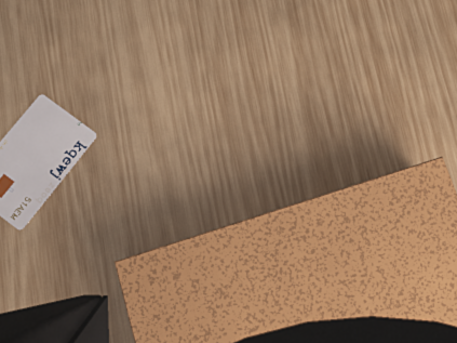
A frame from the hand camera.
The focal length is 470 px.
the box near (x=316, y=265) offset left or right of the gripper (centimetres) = 3 right
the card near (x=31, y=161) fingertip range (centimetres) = 30
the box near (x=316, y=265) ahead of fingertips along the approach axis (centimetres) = 18
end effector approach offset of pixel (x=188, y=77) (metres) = 0.26
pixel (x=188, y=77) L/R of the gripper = left
